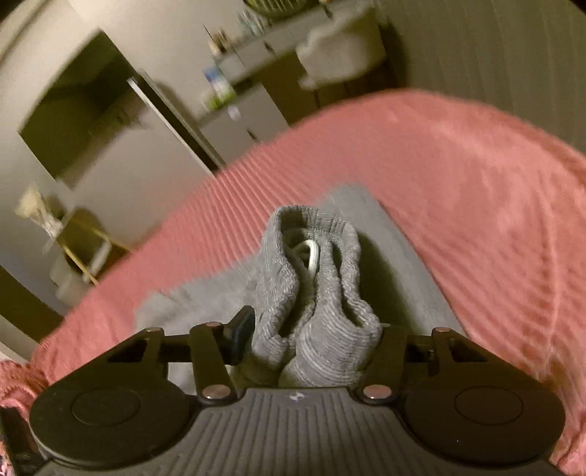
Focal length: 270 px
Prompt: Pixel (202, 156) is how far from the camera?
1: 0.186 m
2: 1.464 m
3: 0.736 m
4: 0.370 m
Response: 2

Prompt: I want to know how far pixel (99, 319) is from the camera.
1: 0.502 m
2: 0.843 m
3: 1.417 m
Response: 1

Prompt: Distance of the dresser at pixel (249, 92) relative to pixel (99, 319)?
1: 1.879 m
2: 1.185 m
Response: 2

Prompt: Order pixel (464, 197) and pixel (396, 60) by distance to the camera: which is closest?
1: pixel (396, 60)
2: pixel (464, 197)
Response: 2

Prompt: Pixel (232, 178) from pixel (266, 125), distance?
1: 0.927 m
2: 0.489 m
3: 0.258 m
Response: 1

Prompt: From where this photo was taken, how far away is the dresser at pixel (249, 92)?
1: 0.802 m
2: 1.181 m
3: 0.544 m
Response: 2

